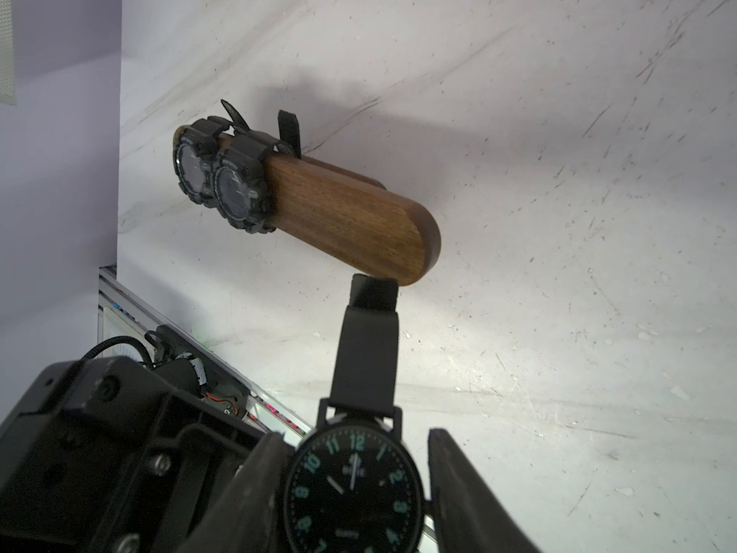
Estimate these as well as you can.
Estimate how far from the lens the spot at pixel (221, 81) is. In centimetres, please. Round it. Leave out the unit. 35
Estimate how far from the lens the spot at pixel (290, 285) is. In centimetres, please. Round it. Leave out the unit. 34
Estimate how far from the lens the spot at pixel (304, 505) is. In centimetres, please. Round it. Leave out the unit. 8
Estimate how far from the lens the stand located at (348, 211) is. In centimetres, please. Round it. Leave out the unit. 19
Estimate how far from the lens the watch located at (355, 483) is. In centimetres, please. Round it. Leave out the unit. 8
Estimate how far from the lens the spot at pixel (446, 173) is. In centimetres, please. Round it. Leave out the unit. 25
